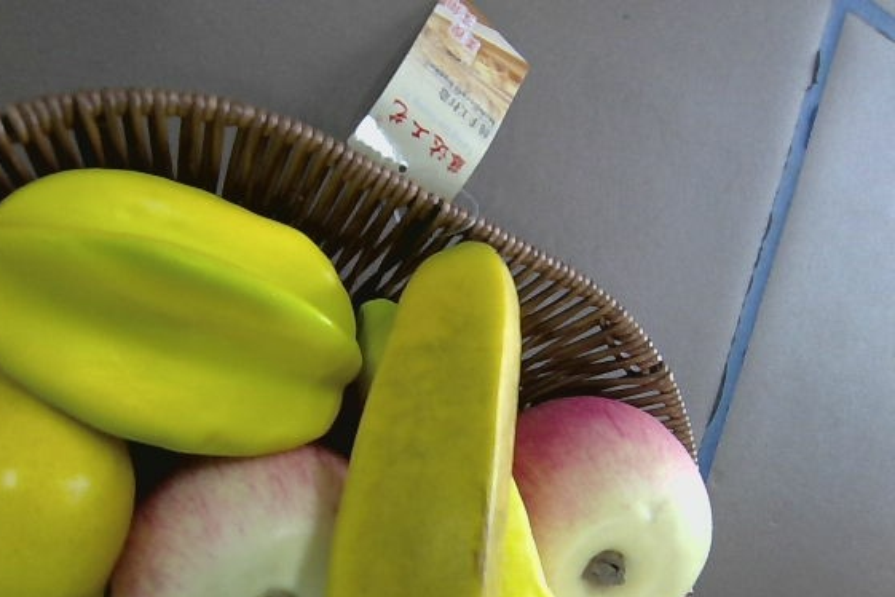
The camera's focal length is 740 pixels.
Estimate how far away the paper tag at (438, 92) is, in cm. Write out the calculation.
Physical span ~ 4.2 cm
Opposite edges: (399, 67), (497, 130)
Apparent span = sqrt((497 - 399)**2 + (130 - 67)**2) = 117 px
Depth = focal length * physical span / apparent span = 740 * 4.2 / 117 = 26.6 cm
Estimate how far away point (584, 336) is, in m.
0.27
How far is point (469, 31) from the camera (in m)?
0.26
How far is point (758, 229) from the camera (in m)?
0.33
